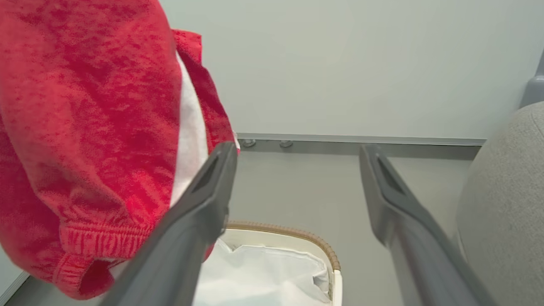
Input: Please determine whether point <444, 292> is closer to the camera than point <191, 151>.
Output: yep
Input: camera to point <162, 202> distance pls
I need it in centimetres.
Output: 16.8 centimetres
Input: Distance between point <534, 1> and point <191, 151> please
I need it in centimetres.
Output: 62.5 centimetres
